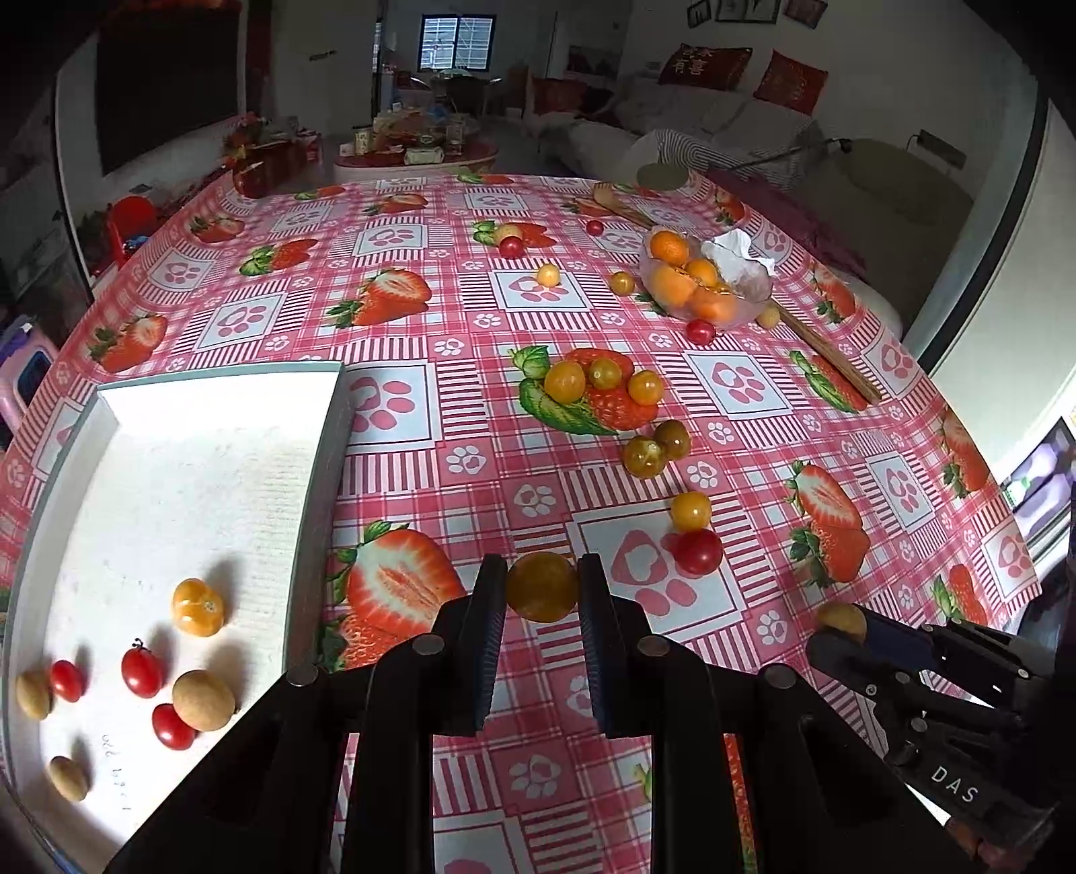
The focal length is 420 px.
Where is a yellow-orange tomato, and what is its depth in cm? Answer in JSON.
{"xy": [542, 587], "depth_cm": 10.6}
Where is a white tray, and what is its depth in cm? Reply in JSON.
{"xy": [323, 470], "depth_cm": 15.9}
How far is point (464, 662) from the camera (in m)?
0.070
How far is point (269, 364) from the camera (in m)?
0.179
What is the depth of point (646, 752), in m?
0.131
